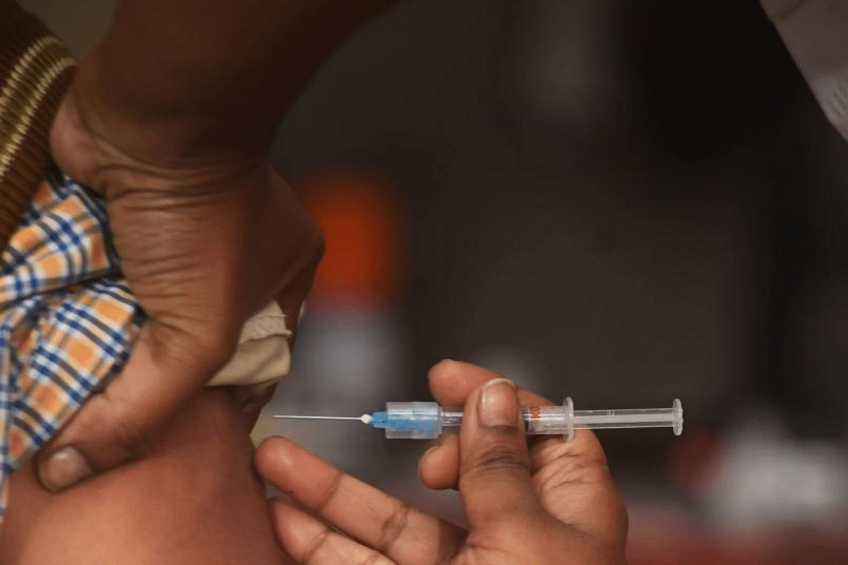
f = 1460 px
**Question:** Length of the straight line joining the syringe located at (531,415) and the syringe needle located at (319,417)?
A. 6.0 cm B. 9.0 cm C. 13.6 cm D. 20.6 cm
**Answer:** A

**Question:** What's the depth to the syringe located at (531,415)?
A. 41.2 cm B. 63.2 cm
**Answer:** A

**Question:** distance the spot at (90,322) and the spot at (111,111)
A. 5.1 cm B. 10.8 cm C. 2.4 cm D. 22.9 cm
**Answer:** A

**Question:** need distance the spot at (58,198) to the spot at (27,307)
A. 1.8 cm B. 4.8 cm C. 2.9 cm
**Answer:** C

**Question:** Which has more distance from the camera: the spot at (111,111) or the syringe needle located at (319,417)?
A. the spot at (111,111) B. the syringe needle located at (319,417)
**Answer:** B

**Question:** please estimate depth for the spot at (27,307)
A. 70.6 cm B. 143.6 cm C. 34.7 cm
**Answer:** C

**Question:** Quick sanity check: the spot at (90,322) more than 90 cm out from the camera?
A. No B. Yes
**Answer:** A

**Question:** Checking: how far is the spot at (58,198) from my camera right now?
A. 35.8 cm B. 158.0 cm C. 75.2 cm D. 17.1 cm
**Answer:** A

